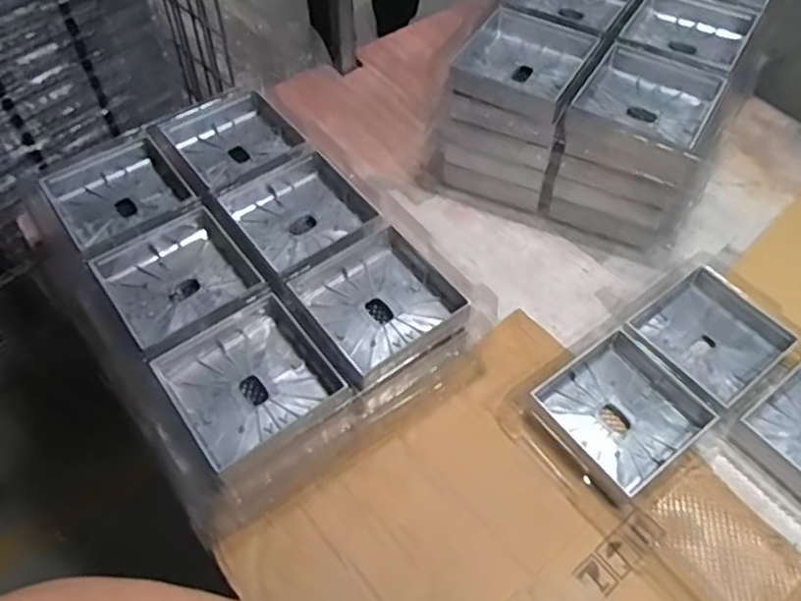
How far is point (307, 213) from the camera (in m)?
0.702
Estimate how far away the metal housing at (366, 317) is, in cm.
65.8
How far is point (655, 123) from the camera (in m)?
0.722
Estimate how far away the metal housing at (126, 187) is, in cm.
74.4
